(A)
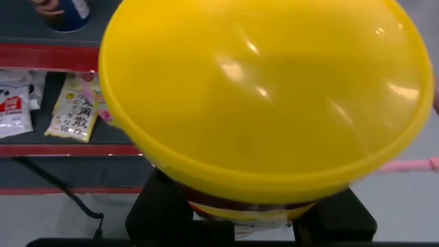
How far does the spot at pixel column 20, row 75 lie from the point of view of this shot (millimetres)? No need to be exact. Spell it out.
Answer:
seven hundred nine millimetres
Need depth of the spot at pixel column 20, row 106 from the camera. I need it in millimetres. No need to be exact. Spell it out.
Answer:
six hundred eighty-seven millimetres
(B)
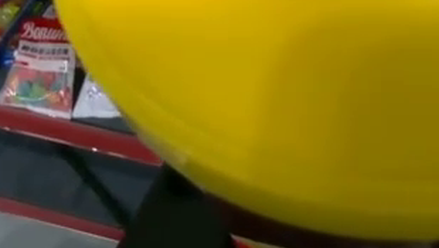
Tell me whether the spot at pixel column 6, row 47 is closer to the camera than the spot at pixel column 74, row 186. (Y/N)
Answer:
Y
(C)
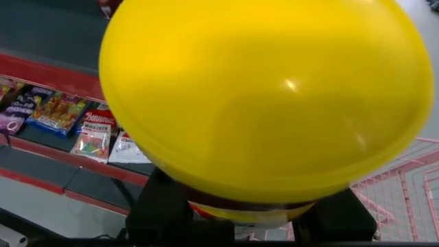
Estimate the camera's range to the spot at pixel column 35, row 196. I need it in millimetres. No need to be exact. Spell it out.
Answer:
one thousand eighty-four millimetres
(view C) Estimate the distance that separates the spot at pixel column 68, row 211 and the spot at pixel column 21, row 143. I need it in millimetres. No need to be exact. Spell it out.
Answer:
four hundred sixty-five millimetres
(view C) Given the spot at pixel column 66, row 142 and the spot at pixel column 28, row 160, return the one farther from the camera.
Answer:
the spot at pixel column 28, row 160
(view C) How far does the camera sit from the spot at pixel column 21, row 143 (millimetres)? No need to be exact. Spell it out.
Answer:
seven hundred forty millimetres
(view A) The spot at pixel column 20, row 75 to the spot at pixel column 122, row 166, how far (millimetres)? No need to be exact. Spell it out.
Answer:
five hundred twenty-six millimetres
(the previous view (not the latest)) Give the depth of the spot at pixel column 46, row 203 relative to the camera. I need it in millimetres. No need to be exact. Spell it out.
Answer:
one thousand one hundred forty-eight millimetres
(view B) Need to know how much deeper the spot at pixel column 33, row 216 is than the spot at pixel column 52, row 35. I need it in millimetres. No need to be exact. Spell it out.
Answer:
three hundred sixty-four millimetres
